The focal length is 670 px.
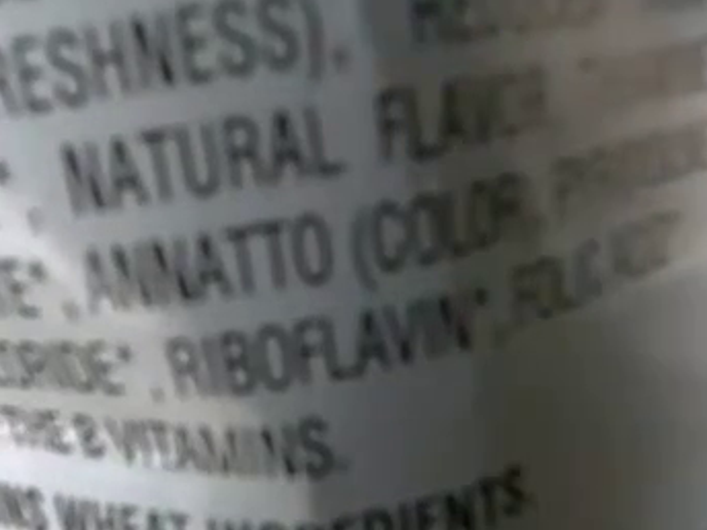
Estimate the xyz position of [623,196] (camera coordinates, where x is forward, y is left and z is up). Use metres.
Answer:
(0.068, -0.026, 0.007)

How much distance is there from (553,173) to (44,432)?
0.170 feet

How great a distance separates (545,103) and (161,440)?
4.5 centimetres

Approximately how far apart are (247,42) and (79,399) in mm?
34

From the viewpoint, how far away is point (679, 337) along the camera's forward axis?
7.2 cm

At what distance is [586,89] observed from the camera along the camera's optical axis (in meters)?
0.065

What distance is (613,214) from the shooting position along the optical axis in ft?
0.223

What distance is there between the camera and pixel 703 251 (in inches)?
2.91

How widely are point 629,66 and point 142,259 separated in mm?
49

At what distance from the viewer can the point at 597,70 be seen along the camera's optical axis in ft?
0.216

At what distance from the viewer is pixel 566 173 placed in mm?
65

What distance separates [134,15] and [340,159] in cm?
2.0

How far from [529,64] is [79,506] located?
0.056 meters

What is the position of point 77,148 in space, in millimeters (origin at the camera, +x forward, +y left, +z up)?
(53, 23, 10)

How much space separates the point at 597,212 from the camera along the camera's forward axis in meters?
0.067

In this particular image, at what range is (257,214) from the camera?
5.5 cm

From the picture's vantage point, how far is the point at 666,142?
71 millimetres

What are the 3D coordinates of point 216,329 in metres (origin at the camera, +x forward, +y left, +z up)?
(0.055, 0.012, -0.005)
